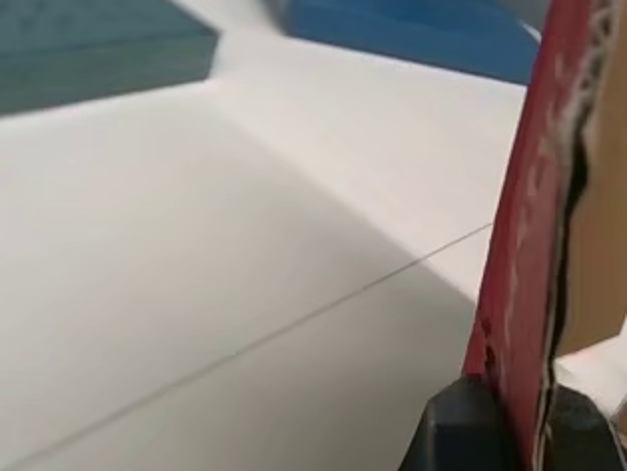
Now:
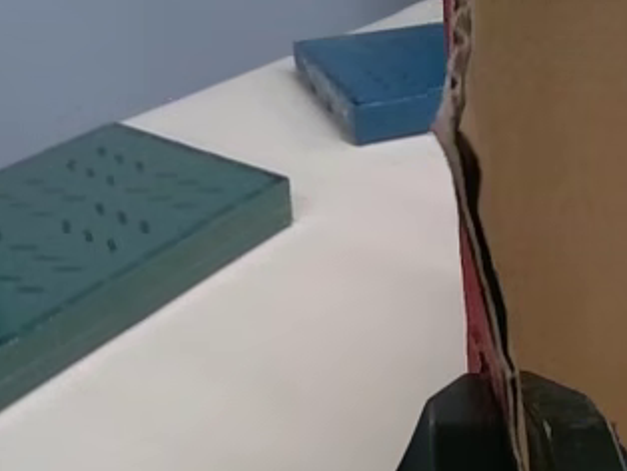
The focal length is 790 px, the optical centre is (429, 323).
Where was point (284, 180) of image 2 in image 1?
[215, 35]
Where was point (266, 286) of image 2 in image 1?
[171, 125]
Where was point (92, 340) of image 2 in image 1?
out of view
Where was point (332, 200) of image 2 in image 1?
[252, 74]
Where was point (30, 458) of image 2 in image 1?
out of view
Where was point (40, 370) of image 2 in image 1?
out of view
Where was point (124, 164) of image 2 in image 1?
out of view
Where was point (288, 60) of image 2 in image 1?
out of view
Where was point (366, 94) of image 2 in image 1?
out of view
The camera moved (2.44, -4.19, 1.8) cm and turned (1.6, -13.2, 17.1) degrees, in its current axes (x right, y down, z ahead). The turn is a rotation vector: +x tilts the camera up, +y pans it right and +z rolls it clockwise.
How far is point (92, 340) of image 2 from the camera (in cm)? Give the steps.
Same point in image 1: out of view, so can't triangulate
Depth ≈ 35.9 cm
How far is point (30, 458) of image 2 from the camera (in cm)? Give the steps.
Same point in image 1: out of view, so can't triangulate
Depth ≈ 30.8 cm
